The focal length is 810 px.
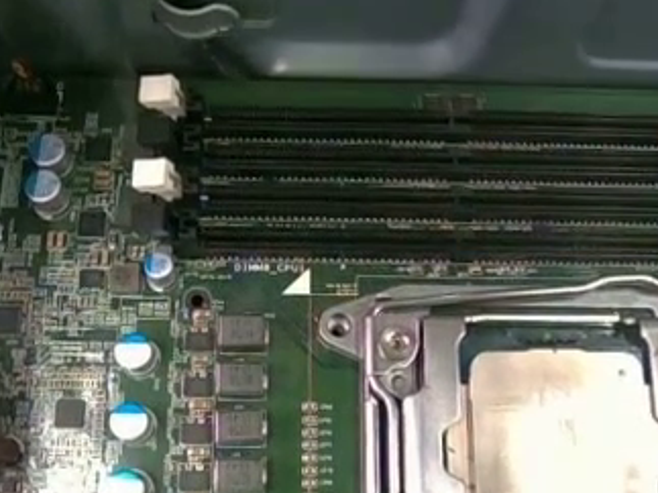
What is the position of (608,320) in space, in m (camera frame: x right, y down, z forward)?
(0.063, 0.017, 0.183)

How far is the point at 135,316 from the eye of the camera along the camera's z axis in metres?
0.184

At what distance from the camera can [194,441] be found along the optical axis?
175 mm

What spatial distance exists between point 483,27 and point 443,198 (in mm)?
40

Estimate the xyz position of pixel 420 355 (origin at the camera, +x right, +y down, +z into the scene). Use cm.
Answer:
(2.0, 2.4, 17.9)

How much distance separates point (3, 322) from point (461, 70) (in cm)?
12.6

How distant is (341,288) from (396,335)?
1.8 centimetres

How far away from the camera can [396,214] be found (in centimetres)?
19.4

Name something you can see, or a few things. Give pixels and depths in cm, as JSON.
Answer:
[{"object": "cpu", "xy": [565, 443], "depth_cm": 17.2}]

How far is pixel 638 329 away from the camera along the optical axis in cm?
18.2

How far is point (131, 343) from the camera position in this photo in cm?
17.4

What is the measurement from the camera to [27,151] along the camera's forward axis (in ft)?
0.644

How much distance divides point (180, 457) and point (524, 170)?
4.14 inches

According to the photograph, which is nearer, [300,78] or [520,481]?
[520,481]

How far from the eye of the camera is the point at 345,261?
0.191 metres

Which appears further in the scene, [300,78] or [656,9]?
[300,78]

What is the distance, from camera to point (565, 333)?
0.186 metres
